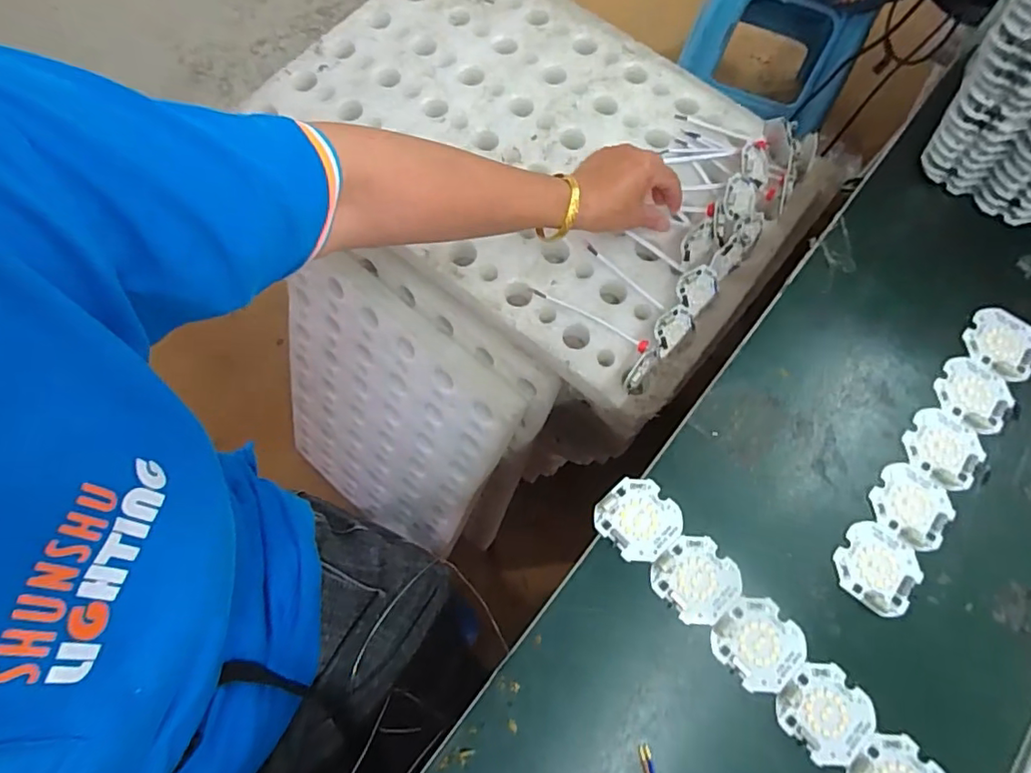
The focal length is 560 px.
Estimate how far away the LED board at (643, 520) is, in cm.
34.8
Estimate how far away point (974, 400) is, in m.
0.38
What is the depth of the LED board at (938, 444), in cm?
36.5
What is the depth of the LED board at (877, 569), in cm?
33.8
